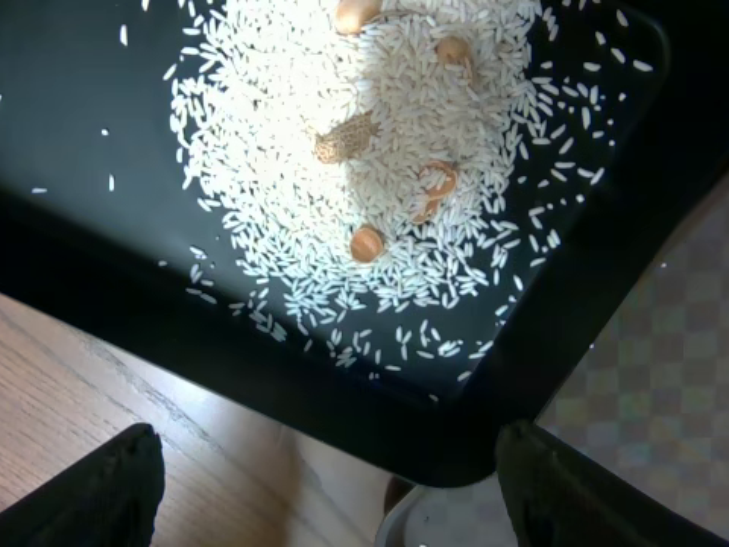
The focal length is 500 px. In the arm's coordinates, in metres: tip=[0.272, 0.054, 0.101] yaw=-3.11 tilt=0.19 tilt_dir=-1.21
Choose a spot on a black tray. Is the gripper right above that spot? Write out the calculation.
Black tray: pixel (59, 252)
Where the gripper would land: (341, 285)
Error right in the picture ≈ -0.116 m
Error up in the picture ≈ 0.011 m
Picture right, in the arm's axes = (cos(yaw), sin(yaw)) = (cos(-3.11), sin(-3.11)) = (-1.000, -0.032)
Picture up, in the arm's axes = (-sin(yaw), cos(yaw)) = (0.032, -1.000)
Move = error right · picture right + error up · picture up = -0.116 · (-1.000, -0.032) + 0.011 · (0.032, -1.000) = (0.116, -0.007) m
New position = tip + move = (0.272, 0.054) + (0.116, -0.007) = (0.388, 0.047) m
Distance to move = √(0.116² + (-0.007)²) = 0.116 m
Lined up (within 0.02 m)? 0.116 ≥ 0.02, so no
